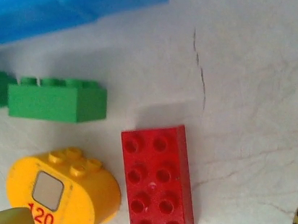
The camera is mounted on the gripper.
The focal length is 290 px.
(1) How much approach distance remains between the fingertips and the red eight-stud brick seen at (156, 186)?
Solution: The red eight-stud brick seen at (156, 186) lies ahead of the gripper tips, along the gripper axis, by 50 mm.
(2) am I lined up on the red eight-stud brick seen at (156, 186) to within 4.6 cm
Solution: Yes
